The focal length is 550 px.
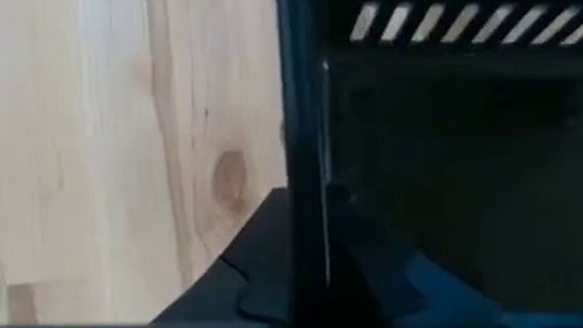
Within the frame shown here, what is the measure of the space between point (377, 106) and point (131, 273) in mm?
157

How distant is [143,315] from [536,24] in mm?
208

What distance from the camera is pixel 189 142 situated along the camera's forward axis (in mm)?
265

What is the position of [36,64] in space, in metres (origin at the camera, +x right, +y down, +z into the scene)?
(-0.123, -0.047, 0.250)

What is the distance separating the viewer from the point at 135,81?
0.850 feet

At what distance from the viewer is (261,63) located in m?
0.271

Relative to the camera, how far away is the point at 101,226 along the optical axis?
258 millimetres

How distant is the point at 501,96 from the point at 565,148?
1.05 inches

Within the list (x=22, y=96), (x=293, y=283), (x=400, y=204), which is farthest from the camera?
(x=22, y=96)

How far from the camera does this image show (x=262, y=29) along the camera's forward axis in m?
0.271

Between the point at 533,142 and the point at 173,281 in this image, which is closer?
the point at 533,142

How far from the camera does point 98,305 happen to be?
259 millimetres

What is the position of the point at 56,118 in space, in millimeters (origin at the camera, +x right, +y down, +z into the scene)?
(-113, -22, 252)

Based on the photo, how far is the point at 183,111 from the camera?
26.4 centimetres

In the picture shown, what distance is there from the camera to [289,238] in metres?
0.083

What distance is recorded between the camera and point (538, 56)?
0.174 meters

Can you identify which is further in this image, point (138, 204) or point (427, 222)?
point (138, 204)

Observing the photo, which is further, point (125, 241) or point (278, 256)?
point (125, 241)

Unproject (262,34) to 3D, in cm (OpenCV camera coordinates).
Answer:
(-1.5, -6.5, 27.1)

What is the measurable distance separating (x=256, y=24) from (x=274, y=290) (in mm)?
221

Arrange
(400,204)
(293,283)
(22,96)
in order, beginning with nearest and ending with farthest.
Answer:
(293,283) < (400,204) < (22,96)

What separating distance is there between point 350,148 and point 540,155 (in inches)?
2.45
